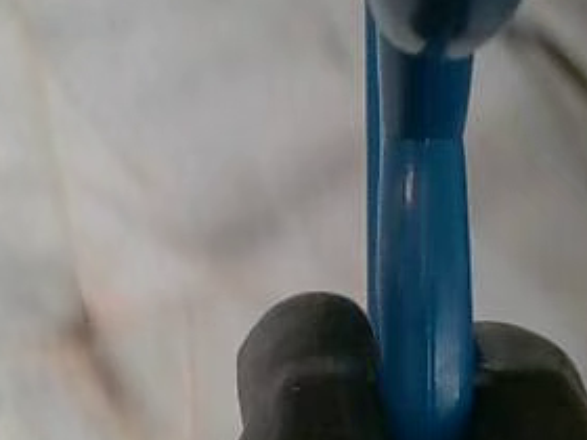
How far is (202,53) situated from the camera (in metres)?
0.884

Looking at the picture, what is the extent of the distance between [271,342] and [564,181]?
88.8 cm

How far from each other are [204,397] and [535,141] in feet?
1.497

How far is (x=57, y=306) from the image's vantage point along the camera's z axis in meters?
0.796

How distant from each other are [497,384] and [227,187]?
78.0 cm

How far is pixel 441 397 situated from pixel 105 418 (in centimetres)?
73.1

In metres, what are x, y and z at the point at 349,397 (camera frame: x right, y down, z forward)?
(0.005, 0.016, 0.074)

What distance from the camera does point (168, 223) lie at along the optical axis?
834 mm

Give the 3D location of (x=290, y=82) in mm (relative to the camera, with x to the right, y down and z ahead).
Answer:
(-2, -141, 890)

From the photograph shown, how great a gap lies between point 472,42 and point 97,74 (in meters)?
0.833

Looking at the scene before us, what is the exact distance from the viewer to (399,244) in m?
0.078

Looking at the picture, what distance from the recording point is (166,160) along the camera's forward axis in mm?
850

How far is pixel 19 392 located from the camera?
0.760 meters

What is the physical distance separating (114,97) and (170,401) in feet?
1.006

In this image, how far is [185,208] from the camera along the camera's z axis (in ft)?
2.755

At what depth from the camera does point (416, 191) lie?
7.9cm

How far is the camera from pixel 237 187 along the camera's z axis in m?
0.852

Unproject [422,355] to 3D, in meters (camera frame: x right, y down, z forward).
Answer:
(0.011, 0.012, 0.074)
